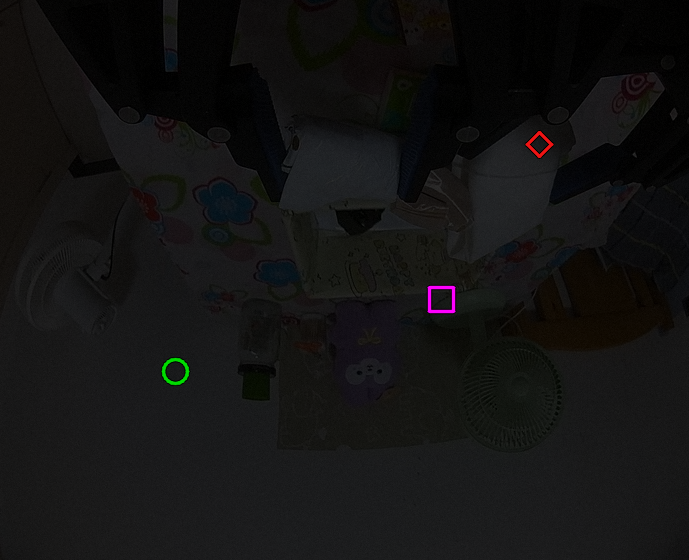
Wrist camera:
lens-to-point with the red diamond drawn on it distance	11.5 centimetres.
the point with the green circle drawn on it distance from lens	63.0 centimetres.
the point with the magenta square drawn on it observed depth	61.2 centimetres.
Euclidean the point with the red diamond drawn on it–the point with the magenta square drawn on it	51.8 centimetres.
